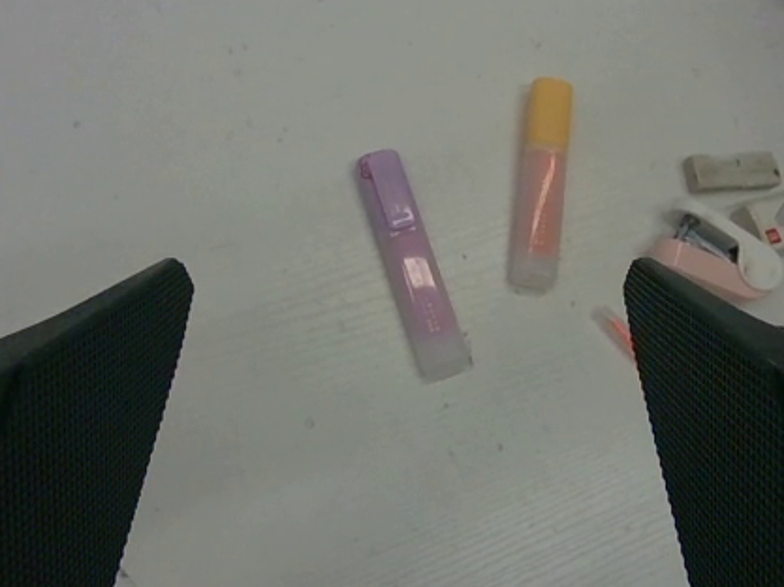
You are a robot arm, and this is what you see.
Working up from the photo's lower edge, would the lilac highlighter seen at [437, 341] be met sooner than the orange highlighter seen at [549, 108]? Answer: Yes.
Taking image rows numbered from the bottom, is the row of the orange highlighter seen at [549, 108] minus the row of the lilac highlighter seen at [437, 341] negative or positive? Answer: Positive.
